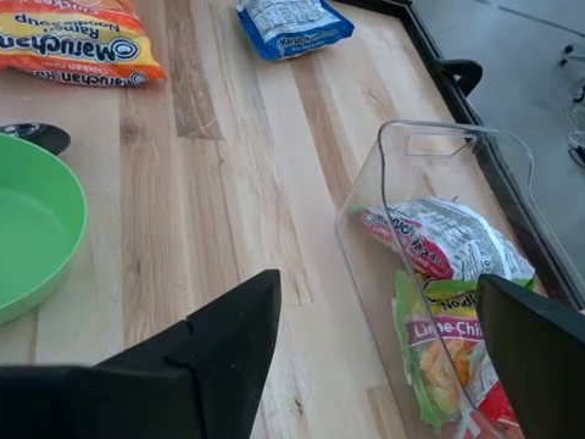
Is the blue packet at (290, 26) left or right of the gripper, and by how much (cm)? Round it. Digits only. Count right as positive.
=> -7
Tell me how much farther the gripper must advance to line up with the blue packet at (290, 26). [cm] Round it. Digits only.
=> 38
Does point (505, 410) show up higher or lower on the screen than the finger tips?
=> lower
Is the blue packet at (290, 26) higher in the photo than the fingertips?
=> yes
